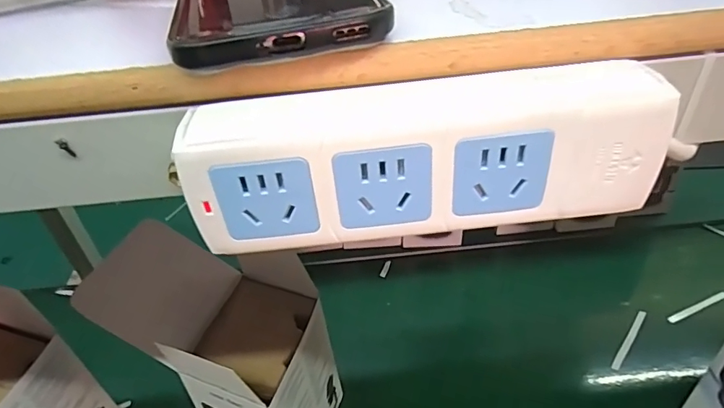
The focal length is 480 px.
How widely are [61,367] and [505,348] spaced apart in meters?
0.78

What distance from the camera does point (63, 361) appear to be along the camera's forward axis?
58.5 centimetres

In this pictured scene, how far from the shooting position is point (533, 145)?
16.3 cm

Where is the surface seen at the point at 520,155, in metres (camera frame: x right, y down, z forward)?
(0.054, -0.016, 0.166)

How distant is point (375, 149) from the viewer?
0.525 ft

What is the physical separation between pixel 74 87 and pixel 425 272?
861 millimetres

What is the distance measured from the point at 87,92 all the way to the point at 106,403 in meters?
0.64

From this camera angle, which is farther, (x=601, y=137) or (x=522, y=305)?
(x=522, y=305)

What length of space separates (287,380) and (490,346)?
0.58 m

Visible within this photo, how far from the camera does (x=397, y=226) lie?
18.2 centimetres

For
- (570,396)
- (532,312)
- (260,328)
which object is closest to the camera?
(260,328)

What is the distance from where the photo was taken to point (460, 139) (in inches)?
6.28

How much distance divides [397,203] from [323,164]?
0.105 feet

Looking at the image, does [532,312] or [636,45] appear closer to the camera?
[636,45]

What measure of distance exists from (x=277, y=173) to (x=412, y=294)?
2.651 feet

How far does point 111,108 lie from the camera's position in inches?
6.92

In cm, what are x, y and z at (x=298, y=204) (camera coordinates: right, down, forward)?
(-2.3, 0.0, 17.2)

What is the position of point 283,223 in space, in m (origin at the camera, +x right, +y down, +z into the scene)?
(-0.029, 0.007, 0.177)

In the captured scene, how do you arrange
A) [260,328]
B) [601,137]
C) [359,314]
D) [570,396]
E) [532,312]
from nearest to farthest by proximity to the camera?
[601,137] < [260,328] < [570,396] < [359,314] < [532,312]

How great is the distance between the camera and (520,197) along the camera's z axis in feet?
0.58

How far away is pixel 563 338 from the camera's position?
1015 mm

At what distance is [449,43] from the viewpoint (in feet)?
0.56

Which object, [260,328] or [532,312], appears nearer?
[260,328]
